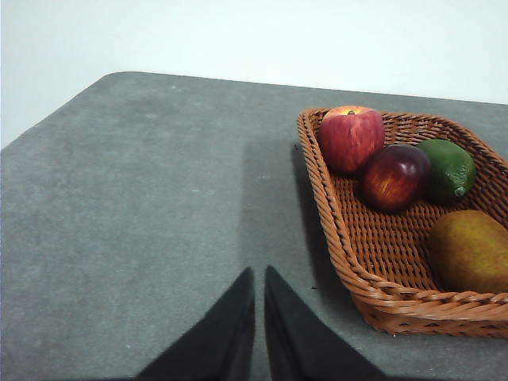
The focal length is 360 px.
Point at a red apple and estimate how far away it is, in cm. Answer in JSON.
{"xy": [350, 137], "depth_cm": 36.2}
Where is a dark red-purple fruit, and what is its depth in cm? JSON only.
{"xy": [394, 177], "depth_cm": 31.9}
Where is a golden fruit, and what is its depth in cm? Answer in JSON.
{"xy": [469, 249], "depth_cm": 24.9}
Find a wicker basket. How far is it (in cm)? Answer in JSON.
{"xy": [342, 229], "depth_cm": 23.5}
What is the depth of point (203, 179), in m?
0.39
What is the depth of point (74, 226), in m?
0.30
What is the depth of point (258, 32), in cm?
65.2
